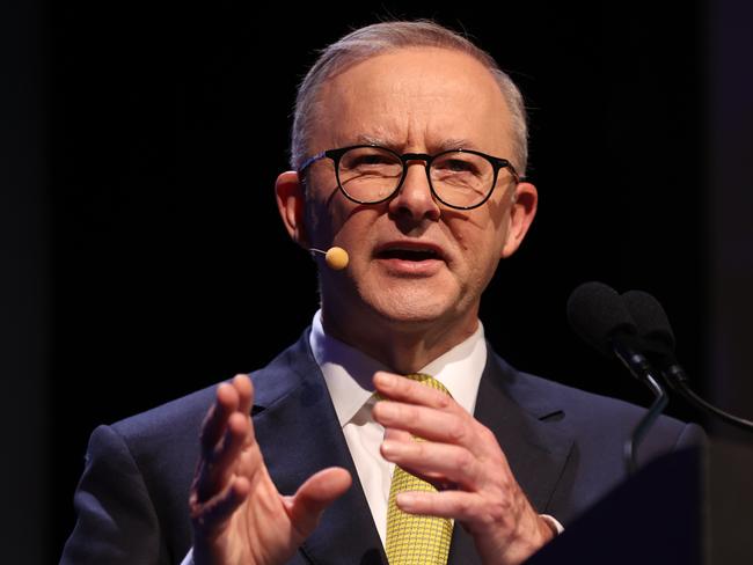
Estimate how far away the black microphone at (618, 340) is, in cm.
259.3
